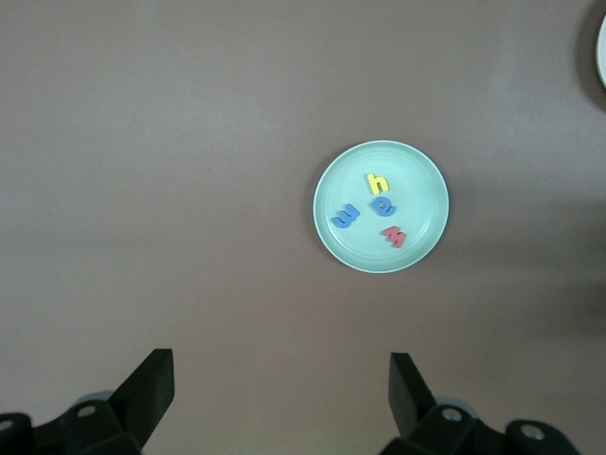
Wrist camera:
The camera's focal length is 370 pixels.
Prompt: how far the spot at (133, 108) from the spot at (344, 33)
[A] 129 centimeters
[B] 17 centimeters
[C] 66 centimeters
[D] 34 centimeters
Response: [D]

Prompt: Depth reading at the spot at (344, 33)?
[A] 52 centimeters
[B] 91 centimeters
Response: [A]

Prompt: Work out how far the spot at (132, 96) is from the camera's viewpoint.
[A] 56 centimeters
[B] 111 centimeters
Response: [A]

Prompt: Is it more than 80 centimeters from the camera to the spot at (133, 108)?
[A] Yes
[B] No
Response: [B]

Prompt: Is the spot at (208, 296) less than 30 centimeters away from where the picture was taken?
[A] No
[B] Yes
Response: [A]

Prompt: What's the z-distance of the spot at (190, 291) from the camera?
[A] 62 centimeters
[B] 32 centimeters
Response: [A]

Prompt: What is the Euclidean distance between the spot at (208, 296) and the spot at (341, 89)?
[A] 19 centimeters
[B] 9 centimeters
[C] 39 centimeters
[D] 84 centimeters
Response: [C]

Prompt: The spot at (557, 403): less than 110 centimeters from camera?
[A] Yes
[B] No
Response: [A]

